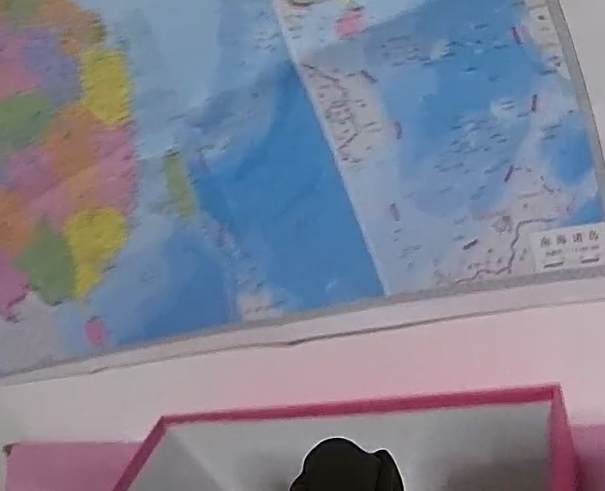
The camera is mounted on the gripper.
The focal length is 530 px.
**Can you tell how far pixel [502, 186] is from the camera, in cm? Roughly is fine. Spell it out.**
Twenty-five centimetres.

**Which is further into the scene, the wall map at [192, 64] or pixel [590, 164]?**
The wall map at [192, 64].

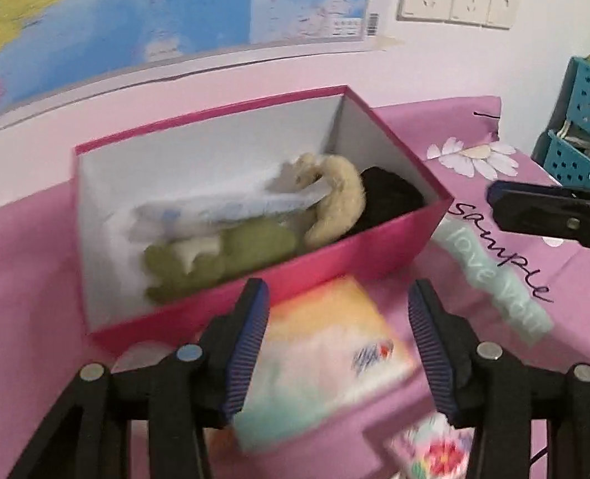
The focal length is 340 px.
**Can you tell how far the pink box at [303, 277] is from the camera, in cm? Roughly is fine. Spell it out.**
Twenty-two centimetres.

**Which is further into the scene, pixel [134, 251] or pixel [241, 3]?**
Pixel [134, 251].

